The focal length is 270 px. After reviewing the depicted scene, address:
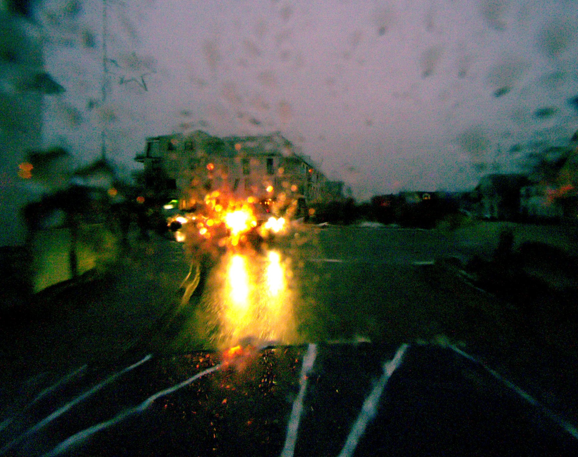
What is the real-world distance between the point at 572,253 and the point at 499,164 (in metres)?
24.1

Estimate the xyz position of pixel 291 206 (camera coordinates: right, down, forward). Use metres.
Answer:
(0.52, -3.48, 43.06)

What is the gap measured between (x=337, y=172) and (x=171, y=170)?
92.8 ft

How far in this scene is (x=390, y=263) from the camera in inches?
290

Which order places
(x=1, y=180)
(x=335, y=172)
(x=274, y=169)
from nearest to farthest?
1. (x=1, y=180)
2. (x=274, y=169)
3. (x=335, y=172)

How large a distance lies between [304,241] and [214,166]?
118ft

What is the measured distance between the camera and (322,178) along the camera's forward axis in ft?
213

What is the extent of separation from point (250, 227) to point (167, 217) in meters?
11.0

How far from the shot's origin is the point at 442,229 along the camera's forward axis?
14359 millimetres

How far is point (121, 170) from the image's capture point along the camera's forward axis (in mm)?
42219

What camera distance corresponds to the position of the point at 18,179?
5.86 metres

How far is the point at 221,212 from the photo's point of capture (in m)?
40.5

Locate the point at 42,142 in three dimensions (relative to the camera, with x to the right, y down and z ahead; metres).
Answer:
(-5.08, -1.81, 6.06)

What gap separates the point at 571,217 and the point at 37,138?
50477 millimetres

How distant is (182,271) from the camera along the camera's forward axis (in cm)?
682

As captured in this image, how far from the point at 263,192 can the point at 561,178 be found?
140ft

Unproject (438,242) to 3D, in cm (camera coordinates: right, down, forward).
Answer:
(614, 58, 1080)

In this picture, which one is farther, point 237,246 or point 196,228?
point 196,228

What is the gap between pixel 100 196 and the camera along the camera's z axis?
371 inches

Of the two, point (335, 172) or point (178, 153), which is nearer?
point (178, 153)

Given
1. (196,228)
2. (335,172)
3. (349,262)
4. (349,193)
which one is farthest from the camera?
(349,193)

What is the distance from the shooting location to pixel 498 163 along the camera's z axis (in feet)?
86.9

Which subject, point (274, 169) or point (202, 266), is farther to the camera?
point (274, 169)
